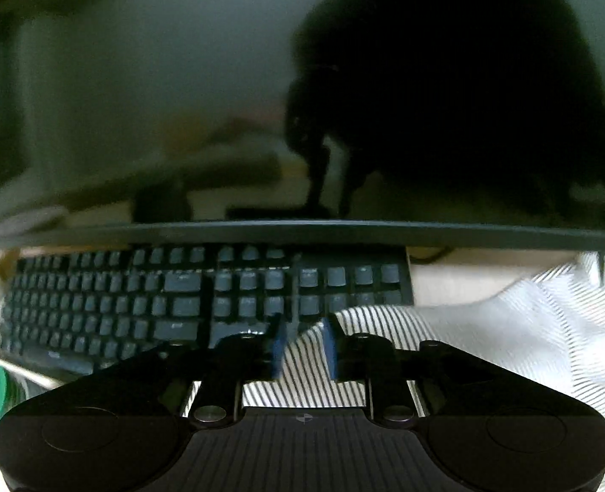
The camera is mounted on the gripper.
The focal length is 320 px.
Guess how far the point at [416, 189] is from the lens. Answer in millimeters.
I'd say 172 mm.

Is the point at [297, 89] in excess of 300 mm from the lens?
no

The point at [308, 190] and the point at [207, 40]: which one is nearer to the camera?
The point at [207, 40] is nearer.

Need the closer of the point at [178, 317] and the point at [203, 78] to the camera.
Closer: the point at [203, 78]

